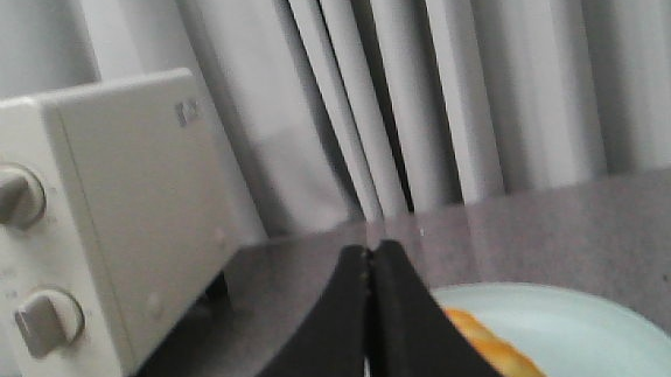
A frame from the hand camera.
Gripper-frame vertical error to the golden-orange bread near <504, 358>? For the arm to point straight at the golden-orange bread near <504, 358>, its up/down shift in the gripper frame is 0.114 m down.
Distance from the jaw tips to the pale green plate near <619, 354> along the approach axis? To be level with the pale green plate near <619, 354>, the gripper must still advance 0.136 m.
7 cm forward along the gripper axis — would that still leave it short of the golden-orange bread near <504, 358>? yes
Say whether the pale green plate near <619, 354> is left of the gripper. no
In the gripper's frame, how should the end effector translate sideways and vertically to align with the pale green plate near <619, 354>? The sideways and vertical offset from the gripper's axis to the pale green plate near <619, 354> is 0.125 m right and 0.140 m down.
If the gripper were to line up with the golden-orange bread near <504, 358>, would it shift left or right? The side of the gripper that the golden-orange bread near <504, 358> is on is the right.
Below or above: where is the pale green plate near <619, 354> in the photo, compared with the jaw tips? The pale green plate near <619, 354> appears below the jaw tips in the photo.
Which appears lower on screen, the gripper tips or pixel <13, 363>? Pixel <13, 363> is lower in the picture.
